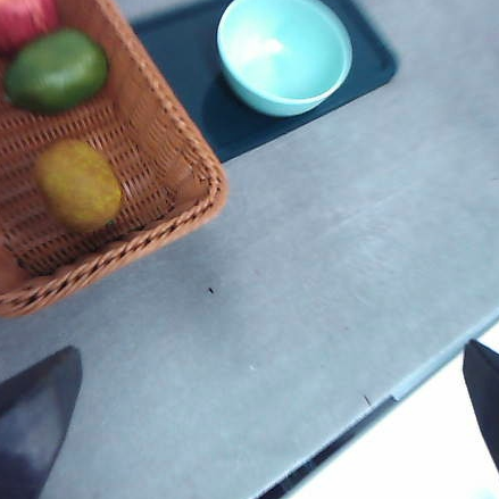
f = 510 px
**Question:** If you stood in front of the camera, facing it, which way, right or left, would you turn your head to look straight at the green fruit at (57, 71)?
**Answer:** right

**Question:** If you swept your eyes up from the bottom edge of the picture, which of the yellowish fruit or the red apple would you come to first?
**Answer:** the yellowish fruit

**Question:** Suppose a fan blew on the red apple from the side that faces away from the centre of the picture. Which way would it get pushed, left or right?
**Answer:** right

**Question:** Of the two upright gridlines in a rule-of-thirds overlay, which one, right or left, is closer to the green fruit at (57, 71)?
**Answer:** left

